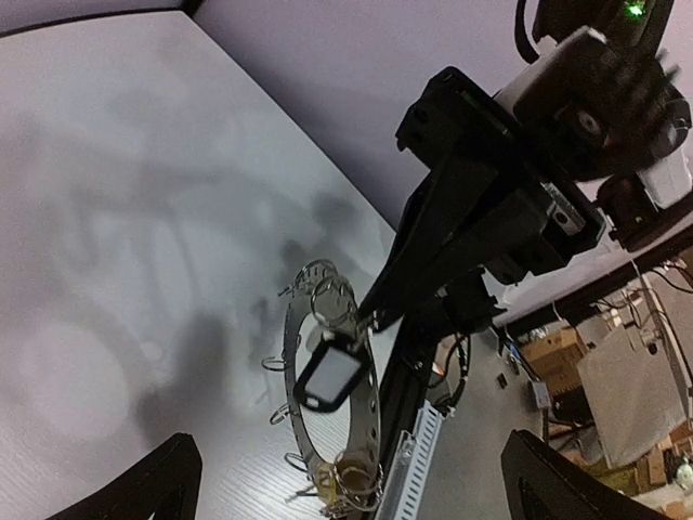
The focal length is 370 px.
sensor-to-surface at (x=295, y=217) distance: 52.0 cm
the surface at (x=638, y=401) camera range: 113.6 cm
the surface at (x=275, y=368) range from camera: 37.9 cm
